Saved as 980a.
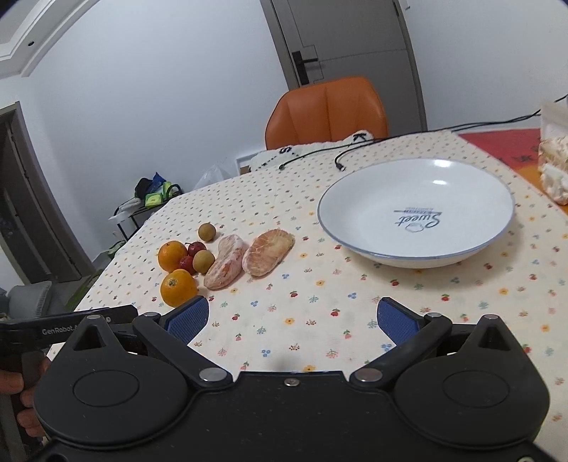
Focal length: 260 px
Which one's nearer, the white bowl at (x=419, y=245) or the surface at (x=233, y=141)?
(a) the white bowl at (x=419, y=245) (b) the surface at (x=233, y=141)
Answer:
a
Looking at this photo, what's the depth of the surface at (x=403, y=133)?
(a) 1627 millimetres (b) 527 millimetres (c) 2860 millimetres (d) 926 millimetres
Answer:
a
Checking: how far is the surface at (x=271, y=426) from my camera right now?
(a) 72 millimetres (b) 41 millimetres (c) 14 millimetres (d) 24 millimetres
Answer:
b
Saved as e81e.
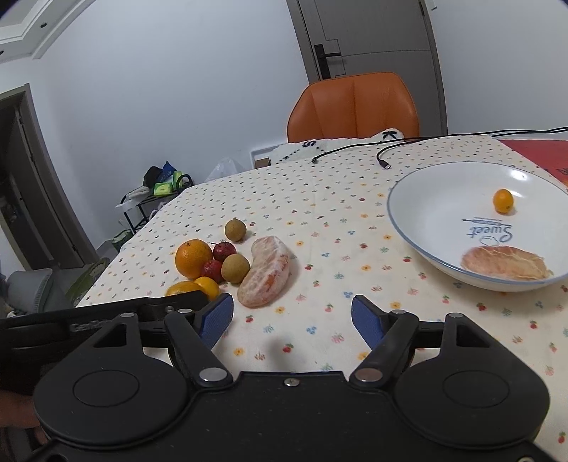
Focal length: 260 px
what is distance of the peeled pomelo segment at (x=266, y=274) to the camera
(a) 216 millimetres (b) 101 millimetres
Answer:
a
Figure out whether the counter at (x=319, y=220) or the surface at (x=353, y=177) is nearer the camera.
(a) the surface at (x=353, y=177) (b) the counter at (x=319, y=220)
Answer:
b
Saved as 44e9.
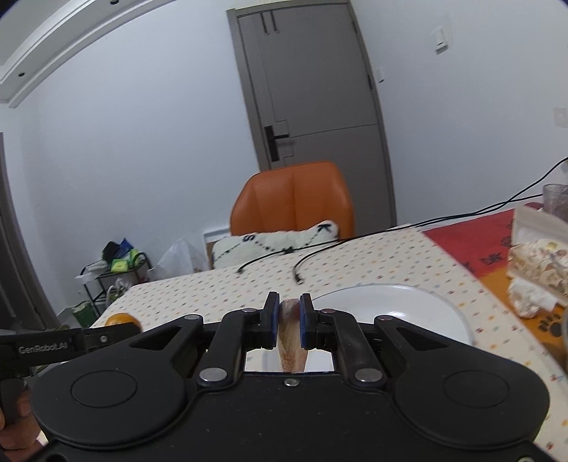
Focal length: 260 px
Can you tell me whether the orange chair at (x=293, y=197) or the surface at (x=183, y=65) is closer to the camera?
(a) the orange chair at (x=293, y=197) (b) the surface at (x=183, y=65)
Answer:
a
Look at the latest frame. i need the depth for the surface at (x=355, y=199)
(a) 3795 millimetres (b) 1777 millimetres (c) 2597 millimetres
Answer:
b
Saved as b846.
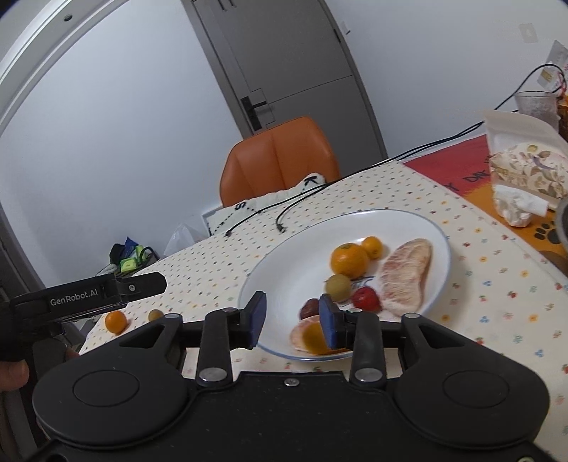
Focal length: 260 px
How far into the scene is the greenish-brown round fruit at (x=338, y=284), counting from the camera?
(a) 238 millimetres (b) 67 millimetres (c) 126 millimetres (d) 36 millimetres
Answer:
a
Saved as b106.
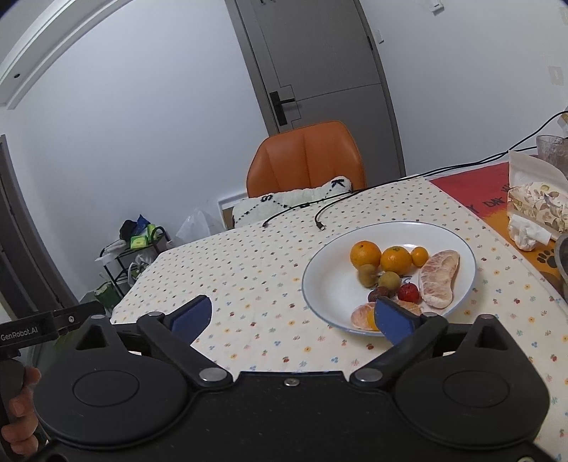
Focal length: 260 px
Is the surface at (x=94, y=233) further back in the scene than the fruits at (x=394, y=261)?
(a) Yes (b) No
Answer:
a
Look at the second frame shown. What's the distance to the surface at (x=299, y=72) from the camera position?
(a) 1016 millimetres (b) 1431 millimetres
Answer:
b
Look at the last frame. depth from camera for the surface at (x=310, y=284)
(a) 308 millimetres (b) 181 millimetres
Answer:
a
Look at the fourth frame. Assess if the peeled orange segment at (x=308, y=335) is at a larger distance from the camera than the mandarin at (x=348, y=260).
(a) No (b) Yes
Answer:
a
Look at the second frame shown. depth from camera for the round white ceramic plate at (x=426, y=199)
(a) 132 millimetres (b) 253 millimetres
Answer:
b
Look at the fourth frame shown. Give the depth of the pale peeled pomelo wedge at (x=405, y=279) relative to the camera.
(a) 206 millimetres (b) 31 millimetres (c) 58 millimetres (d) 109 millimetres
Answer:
a
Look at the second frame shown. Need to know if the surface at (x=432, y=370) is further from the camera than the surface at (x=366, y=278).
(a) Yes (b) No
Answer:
b
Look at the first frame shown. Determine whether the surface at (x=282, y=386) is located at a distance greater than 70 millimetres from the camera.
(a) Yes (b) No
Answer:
b
